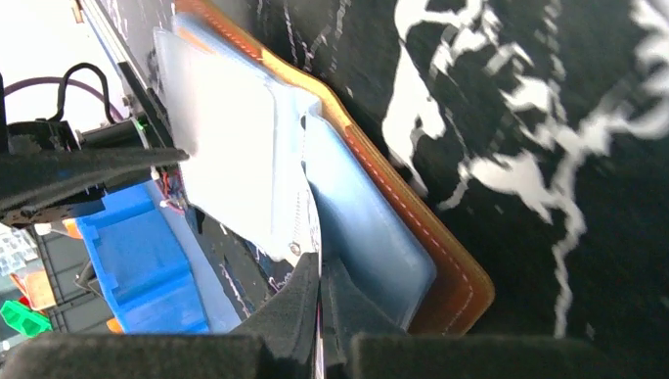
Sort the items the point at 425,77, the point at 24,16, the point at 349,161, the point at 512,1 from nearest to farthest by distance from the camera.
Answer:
the point at 512,1
the point at 425,77
the point at 349,161
the point at 24,16

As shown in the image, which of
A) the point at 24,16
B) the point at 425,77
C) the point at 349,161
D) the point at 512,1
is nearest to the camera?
the point at 512,1

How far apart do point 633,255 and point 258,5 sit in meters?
0.131

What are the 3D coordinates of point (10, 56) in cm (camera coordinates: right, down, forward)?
(-44.3, -18.2, 57.2)

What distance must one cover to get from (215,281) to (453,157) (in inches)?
16.44

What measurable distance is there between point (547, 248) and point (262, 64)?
10.4cm

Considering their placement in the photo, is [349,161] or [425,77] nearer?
[425,77]

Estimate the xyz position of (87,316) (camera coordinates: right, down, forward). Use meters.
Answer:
(-1.375, 0.708, 2.293)

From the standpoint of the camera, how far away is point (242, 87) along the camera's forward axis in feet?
0.473

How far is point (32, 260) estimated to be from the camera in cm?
255.8

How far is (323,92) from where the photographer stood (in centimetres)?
12.8

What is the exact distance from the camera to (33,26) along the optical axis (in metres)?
0.568

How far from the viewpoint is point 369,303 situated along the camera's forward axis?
0.313 feet

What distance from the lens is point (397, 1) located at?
9.4 centimetres

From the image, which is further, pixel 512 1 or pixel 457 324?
pixel 457 324

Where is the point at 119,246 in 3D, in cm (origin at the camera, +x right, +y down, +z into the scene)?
(-30.5, 8.1, 59.2)

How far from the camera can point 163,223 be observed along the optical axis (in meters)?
0.637

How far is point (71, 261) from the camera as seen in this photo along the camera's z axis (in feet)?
8.006

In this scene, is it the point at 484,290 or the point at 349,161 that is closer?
the point at 484,290

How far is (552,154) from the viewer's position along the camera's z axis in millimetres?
76

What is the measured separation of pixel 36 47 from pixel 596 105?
2.347 ft

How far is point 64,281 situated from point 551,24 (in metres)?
2.833

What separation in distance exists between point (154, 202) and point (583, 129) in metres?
0.680
